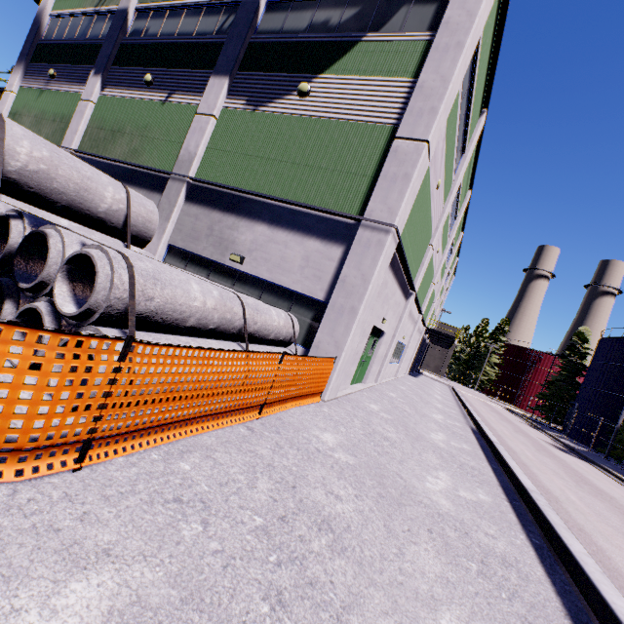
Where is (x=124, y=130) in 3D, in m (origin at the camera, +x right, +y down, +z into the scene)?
(-8.34, -8.08, 13.87)

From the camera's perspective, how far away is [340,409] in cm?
838

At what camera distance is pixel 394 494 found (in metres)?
5.33

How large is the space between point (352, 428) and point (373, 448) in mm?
711

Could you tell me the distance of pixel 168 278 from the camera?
4.58 metres

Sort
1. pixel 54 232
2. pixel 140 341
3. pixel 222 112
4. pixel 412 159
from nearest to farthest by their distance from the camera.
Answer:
pixel 140 341 → pixel 54 232 → pixel 412 159 → pixel 222 112

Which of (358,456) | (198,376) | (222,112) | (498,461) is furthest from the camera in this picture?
(222,112)

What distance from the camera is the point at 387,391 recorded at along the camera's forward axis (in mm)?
14977

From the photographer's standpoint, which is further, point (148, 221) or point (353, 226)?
point (148, 221)

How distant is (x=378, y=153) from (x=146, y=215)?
25.3 ft

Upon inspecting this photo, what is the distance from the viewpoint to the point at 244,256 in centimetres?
1024

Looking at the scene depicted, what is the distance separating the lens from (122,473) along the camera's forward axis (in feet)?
9.69

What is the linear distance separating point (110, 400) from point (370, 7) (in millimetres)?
13606

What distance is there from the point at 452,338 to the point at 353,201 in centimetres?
2689

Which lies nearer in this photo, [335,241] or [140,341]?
[140,341]

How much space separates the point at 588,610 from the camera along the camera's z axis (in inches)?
159

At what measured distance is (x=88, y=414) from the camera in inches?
105

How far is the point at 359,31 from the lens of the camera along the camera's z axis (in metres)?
10.2

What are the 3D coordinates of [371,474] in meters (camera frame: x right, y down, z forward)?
(1.06, 2.86, 5.50)

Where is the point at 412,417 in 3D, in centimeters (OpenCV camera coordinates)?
(387, 406, 1196)

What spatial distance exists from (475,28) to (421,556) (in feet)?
40.1

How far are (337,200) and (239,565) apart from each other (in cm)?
888

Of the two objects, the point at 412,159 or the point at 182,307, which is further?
the point at 412,159
